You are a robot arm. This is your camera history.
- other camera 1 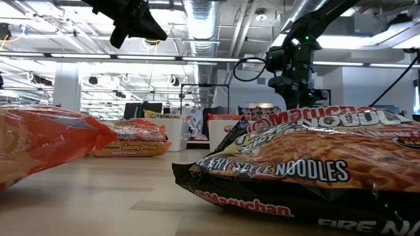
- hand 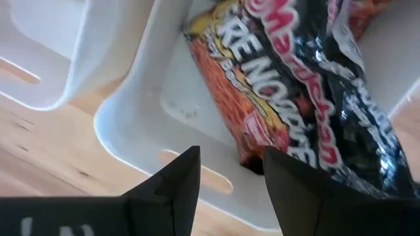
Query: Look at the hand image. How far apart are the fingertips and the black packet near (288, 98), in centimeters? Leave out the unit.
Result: 4.7
